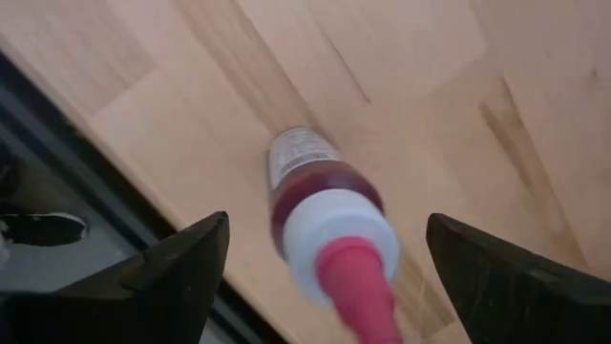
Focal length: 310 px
Prompt: Turn the image a quarter turn counterclockwise. Which of the red cap at (353, 281) or the white cap at (336, 214) would then be further left?
Response: the white cap

Prompt: If the photo is trimmed a little at a time from the bottom, which of the red cap at (353, 281) or the white cap at (336, 214) gets cut off first?
Response: the red cap

